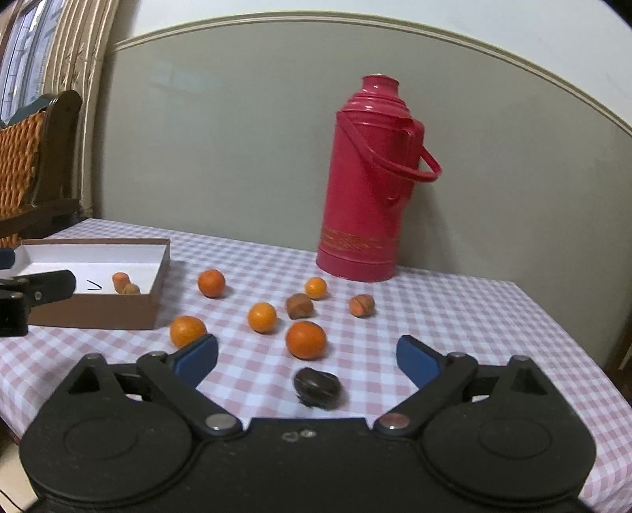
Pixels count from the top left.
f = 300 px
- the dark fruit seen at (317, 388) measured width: 4.2 centimeters
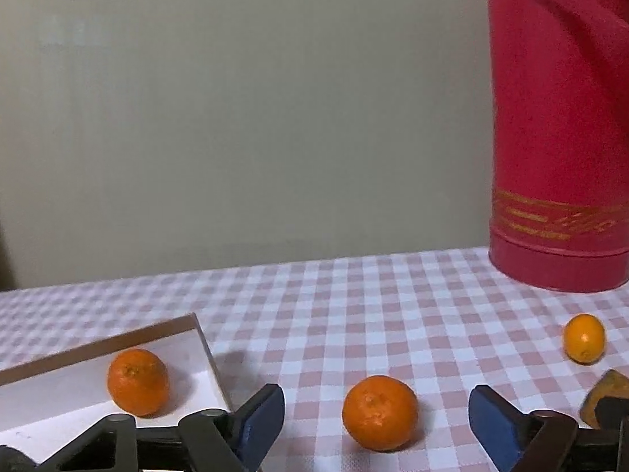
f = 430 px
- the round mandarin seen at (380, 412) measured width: 3.9 centimeters
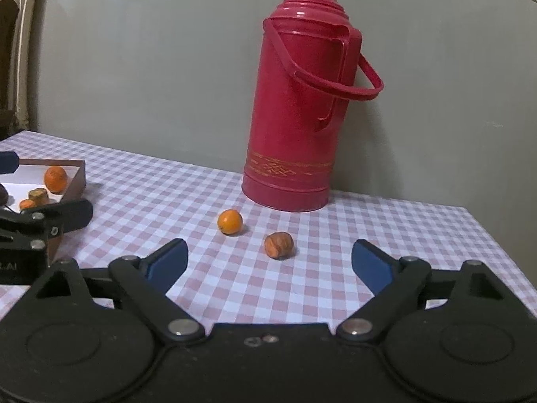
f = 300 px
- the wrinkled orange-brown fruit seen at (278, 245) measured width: 3.6 centimeters
